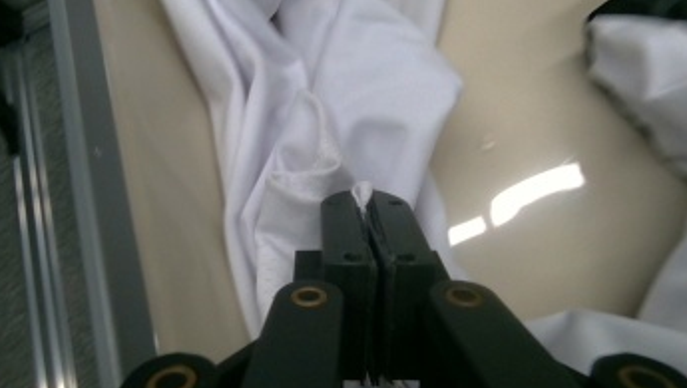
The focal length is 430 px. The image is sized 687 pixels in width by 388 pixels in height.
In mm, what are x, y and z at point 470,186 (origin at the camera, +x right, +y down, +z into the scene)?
(45, -3, 157)

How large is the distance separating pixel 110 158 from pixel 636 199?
0.16m

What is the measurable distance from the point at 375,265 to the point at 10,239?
1268mm

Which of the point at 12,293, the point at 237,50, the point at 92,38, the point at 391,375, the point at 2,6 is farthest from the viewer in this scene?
the point at 2,6

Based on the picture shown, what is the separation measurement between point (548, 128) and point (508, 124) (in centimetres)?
1.3

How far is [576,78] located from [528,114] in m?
0.02

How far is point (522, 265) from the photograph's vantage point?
0.15m

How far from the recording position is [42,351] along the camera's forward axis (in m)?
0.94

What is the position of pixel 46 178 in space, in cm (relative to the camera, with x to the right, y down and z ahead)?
(-75.8, -4.1, 105.4)

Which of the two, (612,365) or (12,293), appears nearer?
(612,365)

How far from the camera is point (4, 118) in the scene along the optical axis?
3.602 ft

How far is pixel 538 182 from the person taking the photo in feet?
0.50

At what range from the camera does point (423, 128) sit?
104mm

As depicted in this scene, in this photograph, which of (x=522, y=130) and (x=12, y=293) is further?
(x=12, y=293)

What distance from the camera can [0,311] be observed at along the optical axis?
0.98 m

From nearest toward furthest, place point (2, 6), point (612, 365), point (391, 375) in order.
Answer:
point (612, 365), point (391, 375), point (2, 6)

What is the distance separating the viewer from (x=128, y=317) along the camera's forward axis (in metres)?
0.08

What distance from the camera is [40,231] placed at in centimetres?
101.4

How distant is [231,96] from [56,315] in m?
1.07

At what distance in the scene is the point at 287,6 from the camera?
169mm

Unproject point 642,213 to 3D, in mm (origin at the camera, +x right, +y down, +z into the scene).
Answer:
(96, 6, 144)

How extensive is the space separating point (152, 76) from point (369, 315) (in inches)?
3.69
